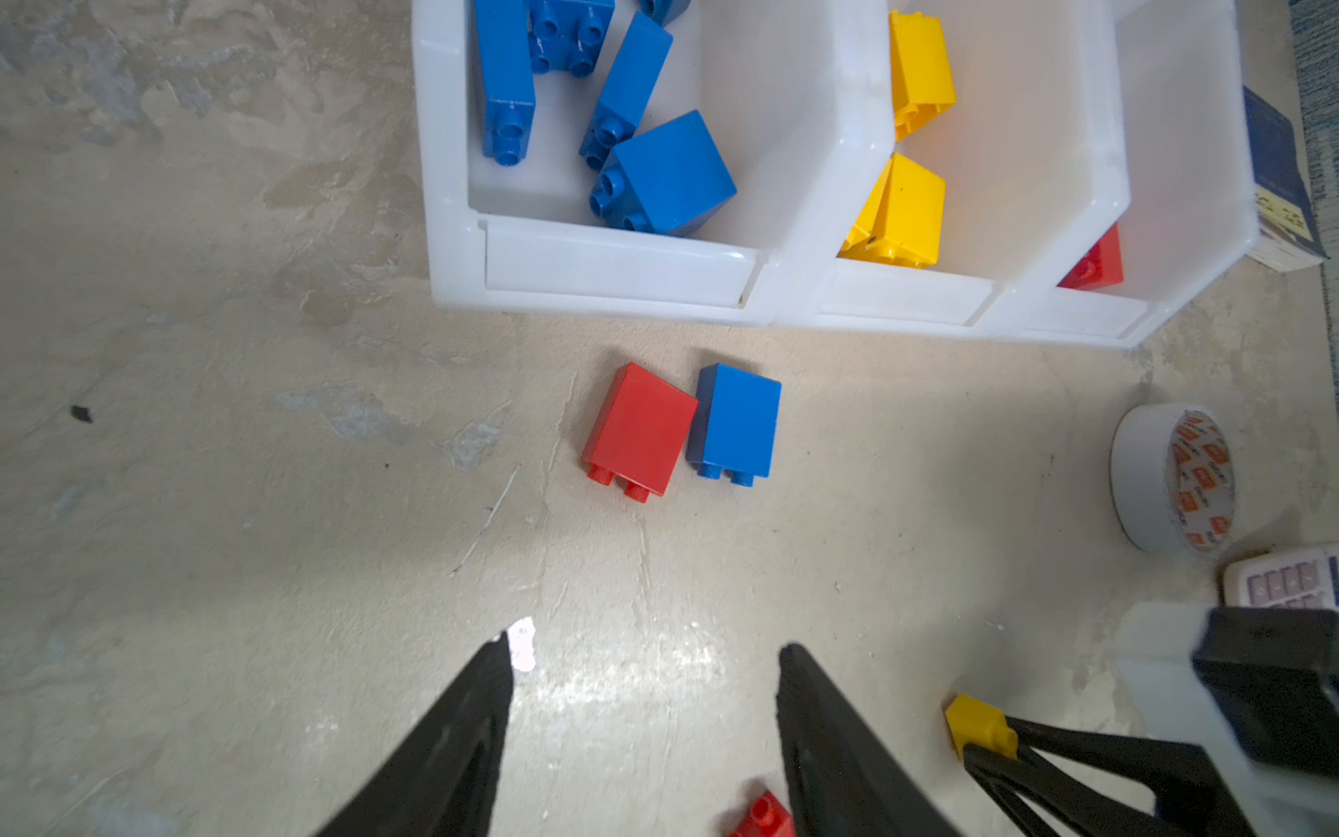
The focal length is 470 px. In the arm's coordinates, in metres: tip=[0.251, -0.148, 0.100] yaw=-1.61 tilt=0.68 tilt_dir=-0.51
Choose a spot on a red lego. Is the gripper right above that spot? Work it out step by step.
Red lego: at (644, 423)
Going straight down, the gripper lands at: (560, 581)
Offset right in the image ≈ 0.027 m
Offset up in the image ≈ 0.055 m
Image right, in the arm's axes = (cos(yaw), sin(yaw)) = (cos(-1.61), sin(-1.61)) = (-0.039, -0.999)
Image up, in the arm's axes = (-sin(yaw), cos(yaw)) = (0.999, -0.039)
Move = offset right × image right + offset up × image up = 0.027 × (-0.039, -0.999) + 0.055 × (0.999, -0.039) = (0.054, -0.029) m
New position = tip + move = (0.251, -0.148) + (0.054, -0.029) = (0.305, -0.177) m
Length of the move = √(0.054² + (-0.029)²) = 0.061 m
Lined up (within 0.02 m)? 0.061 ≥ 0.02, so no
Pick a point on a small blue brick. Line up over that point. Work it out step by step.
Small blue brick: at (499, 54)
Going straight down, the gripper lands at: (560, 581)
Offset right in the image ≈ -0.030 m
Offset up in the image ≈ 0.162 m
Image right, in the arm's axes = (cos(yaw), sin(yaw)) = (cos(-1.61), sin(-1.61)) = (-0.039, -0.999)
Image up, in the arm's axes = (-sin(yaw), cos(yaw)) = (0.999, -0.039)
Move = offset right × image right + offset up × image up = -0.030 × (-0.039, -0.999) + 0.162 × (0.999, -0.039) = (0.163, 0.024) m
New position = tip + move = (0.251, -0.148) + (0.163, 0.024) = (0.414, -0.124) m
Length of the move = √(0.163² + 0.024²) = 0.165 m
Already lined up (within 0.02 m)? 0.165 ≥ 0.02, so no
